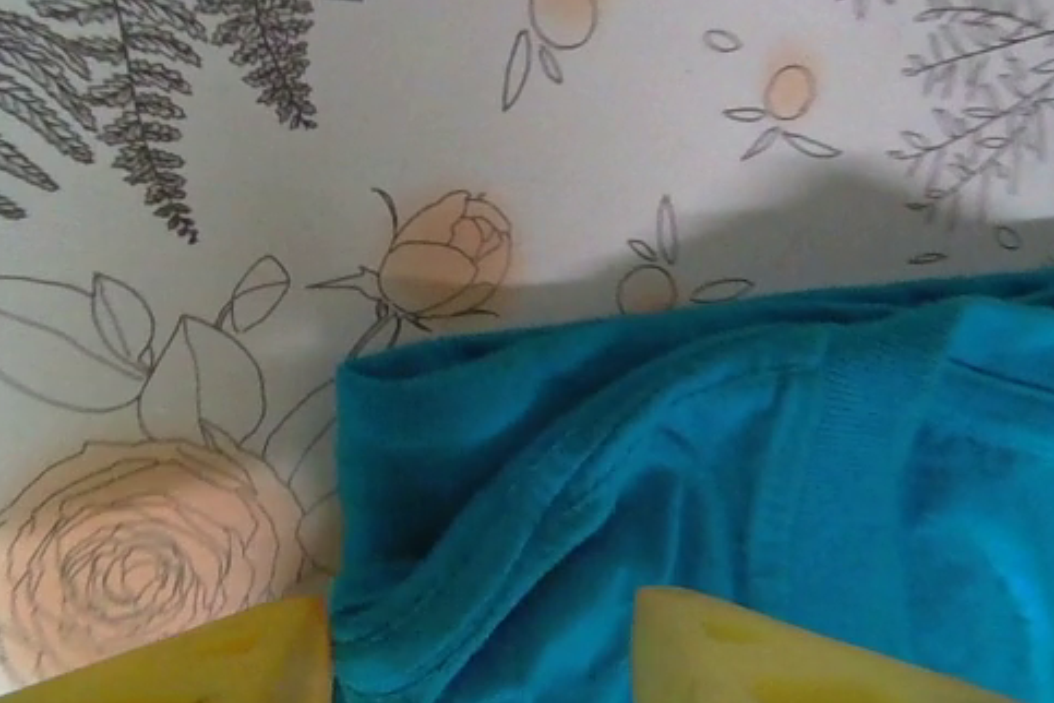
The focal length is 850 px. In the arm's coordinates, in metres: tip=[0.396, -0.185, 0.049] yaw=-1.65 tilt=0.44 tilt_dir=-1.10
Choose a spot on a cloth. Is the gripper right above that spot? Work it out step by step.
Cloth: pixel (906, 470)
Going straight down, the gripper lands at: (444, 582)
Gap right in the image ≈ 0.076 m
Gap up in the image ≈ 0.002 m
Image right, in the arm's axes = (cos(yaw), sin(yaw)) = (cos(-1.65), sin(-1.65)) = (-0.079, -0.997)
Image up, in the arm's axes = (-sin(yaw), cos(yaw)) = (0.997, -0.079)
Move = gap right * image right + gap up * image up = 0.076 * (-0.079, -0.997) + 0.002 * (0.997, -0.079) = (-0.004, -0.076) m
Goal = tip + move = (0.396, -0.185) + (-0.004, -0.076) = (0.392, -0.261) m
Distance to move = sqrt((-0.004)^2 + (-0.076)^2) = 0.076 m
Lined up (within 0.02 m)? 0.076 >= 0.02, so no
